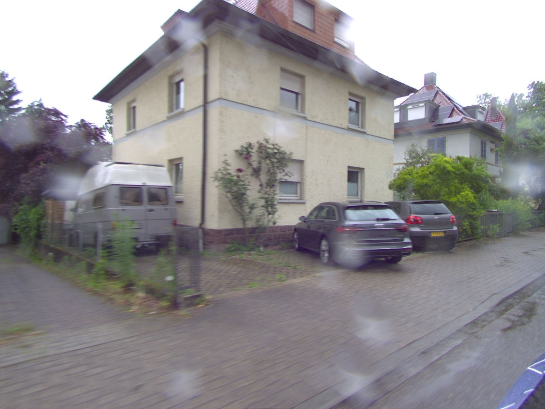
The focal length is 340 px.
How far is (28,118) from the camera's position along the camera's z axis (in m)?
23.3

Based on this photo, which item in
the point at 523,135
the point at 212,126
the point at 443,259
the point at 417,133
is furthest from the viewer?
the point at 417,133

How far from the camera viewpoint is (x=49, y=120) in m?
20.8

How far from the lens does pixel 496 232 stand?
1321 centimetres

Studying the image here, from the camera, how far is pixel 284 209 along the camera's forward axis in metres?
11.2

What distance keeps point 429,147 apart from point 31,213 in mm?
24705

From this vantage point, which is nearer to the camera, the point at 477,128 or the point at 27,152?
the point at 27,152

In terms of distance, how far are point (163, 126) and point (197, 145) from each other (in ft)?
8.87

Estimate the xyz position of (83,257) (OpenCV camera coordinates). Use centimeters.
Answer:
(-491, 131, 871)

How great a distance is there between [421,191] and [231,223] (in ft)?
22.4

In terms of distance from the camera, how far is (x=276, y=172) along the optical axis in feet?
33.2

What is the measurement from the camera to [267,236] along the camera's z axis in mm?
10662

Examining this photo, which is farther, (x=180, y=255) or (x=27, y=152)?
(x=27, y=152)

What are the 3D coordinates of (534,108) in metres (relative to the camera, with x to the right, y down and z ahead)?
(35.83, -12.59, 46.64)

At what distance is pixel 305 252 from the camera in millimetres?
9921

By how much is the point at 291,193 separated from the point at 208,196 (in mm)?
3152

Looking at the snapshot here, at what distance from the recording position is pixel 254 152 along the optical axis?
10.2 metres

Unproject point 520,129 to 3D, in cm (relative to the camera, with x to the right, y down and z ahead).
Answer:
(1557, -453, 2146)

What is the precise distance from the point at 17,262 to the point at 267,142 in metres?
12.6

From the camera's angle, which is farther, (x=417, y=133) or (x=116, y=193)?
(x=417, y=133)

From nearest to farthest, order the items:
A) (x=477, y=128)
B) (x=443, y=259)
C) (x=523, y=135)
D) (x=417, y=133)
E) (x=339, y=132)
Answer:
(x=443, y=259), (x=339, y=132), (x=523, y=135), (x=477, y=128), (x=417, y=133)

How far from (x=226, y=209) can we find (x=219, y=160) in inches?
53.1

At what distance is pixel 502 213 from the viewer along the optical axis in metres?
15.4
